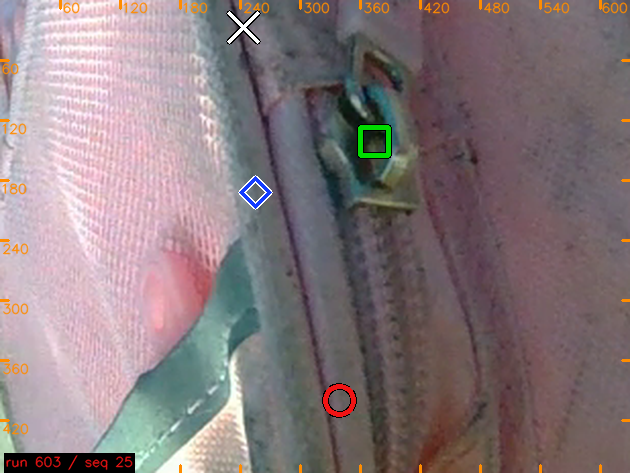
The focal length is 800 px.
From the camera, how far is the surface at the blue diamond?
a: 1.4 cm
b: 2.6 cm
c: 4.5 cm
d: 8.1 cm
d: 8.1 cm
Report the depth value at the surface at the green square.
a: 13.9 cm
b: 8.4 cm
b: 8.4 cm
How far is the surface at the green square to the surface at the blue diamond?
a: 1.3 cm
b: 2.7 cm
a: 1.3 cm
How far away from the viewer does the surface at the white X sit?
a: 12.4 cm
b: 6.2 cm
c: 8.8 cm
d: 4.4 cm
c: 8.8 cm
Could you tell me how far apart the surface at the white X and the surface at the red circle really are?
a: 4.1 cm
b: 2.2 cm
a: 4.1 cm
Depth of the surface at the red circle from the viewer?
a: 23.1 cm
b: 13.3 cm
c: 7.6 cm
c: 7.6 cm
